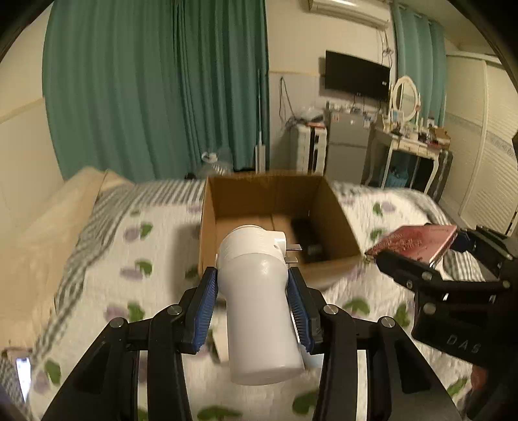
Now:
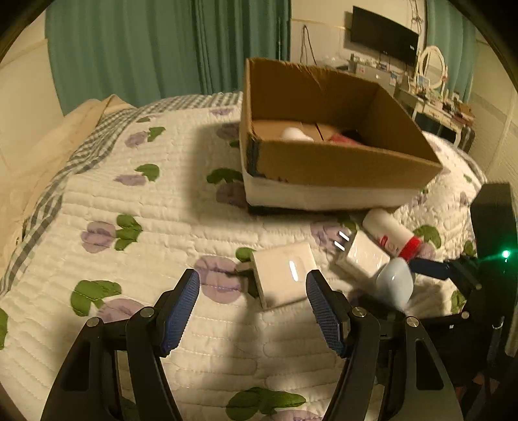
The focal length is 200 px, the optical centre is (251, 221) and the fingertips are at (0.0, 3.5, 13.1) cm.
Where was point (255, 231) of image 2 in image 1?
[216, 317]
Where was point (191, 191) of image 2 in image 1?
[175, 286]
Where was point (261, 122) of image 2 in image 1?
[224, 221]
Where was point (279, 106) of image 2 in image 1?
[237, 208]
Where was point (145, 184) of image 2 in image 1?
[143, 279]
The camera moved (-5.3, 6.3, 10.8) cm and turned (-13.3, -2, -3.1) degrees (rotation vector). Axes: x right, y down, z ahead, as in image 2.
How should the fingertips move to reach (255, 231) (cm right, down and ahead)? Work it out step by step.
In image 1: (216, 317)
Lens distortion: too large to triangulate
Depth ≈ 19.7 cm
Right of the camera = (x - centre x) · depth / focal length = (255 - 251) · 19.7 / 200 = 0.4 cm
Down from the camera = (y - centre y) · depth / focal length = (231 - 221) · 19.7 / 200 = 1.0 cm
Offset = (right, down, depth) - fingertips = (0.4, 1.0, 19.7) - (0.0, 3.5, 13.1) = (0.4, -2.5, 6.6) cm
Would closing now pinch that exact spot? no
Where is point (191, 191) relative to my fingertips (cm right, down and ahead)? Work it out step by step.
In image 1: (175, 286)
Lens distortion: too large to triangulate
Depth ≈ 22.1 cm
Right of the camera ≈ -6.8 cm
Down from the camera ≈ -3.4 cm
Offset = (right, down, depth) - fingertips = (-6.8, -3.4, 22.1) - (0.0, 3.5, 13.1) = (-6.8, -6.9, 9.0) cm
Would closing now pinch that exact spot? no
